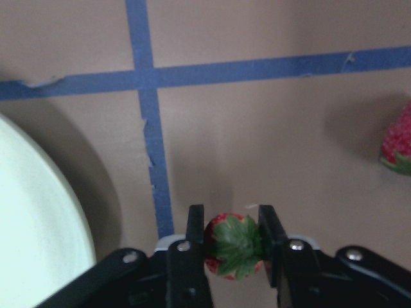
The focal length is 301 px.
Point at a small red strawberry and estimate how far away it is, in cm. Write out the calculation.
Pixel: (231, 247)
Edges: (233, 214), (233, 279)
Size in the image = 279 - 214 = 65 px
Actual size: about 3.0 cm
Distance = focal length * actual size / size in the image = 301 * 3.0 / 65 = 13.9 cm
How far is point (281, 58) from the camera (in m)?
0.176
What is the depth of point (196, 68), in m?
0.181
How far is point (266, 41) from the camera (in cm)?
17.4
